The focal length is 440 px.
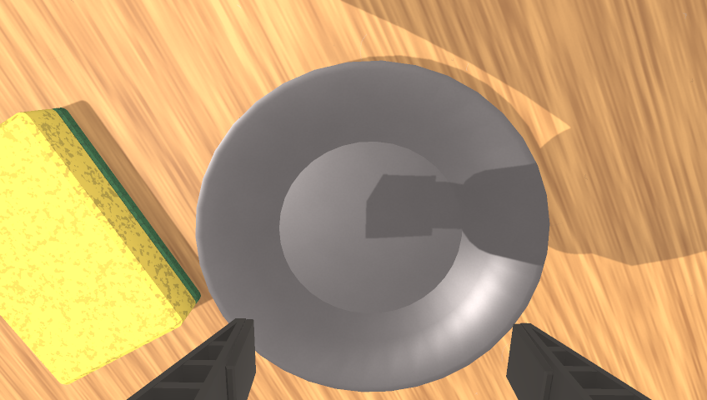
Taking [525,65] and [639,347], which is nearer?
[525,65]

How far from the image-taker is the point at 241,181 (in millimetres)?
181

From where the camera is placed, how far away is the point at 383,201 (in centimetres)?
19.3

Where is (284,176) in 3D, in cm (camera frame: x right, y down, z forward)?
(-3.0, -1.0, 18.8)

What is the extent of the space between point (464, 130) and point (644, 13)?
0.280 feet

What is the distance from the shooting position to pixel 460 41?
178 millimetres

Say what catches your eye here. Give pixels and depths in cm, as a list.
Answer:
- sponge (78, 252): 17.8 cm
- plate (373, 225): 19.6 cm

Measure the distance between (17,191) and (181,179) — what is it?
0.06m

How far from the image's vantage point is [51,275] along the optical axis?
0.18m

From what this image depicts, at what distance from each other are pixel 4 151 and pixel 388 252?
0.16 meters

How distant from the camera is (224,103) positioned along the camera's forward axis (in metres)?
0.19

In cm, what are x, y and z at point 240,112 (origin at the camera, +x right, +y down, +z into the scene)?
(-4.9, -3.7, 18.7)

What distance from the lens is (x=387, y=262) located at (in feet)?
0.66

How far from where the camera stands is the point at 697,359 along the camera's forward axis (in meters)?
0.22

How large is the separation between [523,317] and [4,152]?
234 millimetres

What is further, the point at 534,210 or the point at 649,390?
the point at 649,390

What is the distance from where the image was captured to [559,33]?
0.578ft

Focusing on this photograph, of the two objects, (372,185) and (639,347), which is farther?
(639,347)
